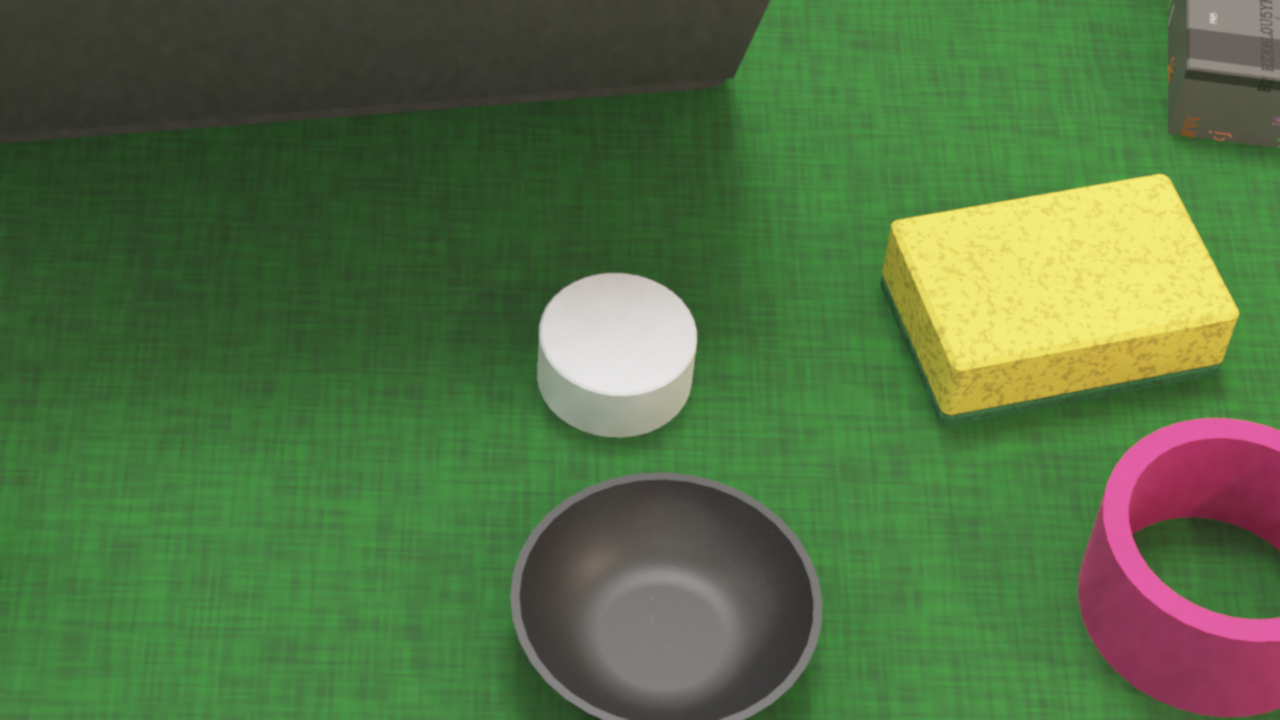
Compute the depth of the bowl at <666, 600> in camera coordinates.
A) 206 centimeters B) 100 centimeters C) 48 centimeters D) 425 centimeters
B) 100 centimeters
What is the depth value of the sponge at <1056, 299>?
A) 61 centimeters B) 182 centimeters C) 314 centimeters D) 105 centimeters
D) 105 centimeters
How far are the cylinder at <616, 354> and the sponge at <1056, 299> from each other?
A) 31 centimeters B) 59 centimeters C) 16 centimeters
C) 16 centimeters
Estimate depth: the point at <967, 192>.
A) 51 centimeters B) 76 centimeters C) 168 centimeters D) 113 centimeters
D) 113 centimeters
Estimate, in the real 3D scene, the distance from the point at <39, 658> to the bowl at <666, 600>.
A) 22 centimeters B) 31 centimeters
A) 22 centimeters
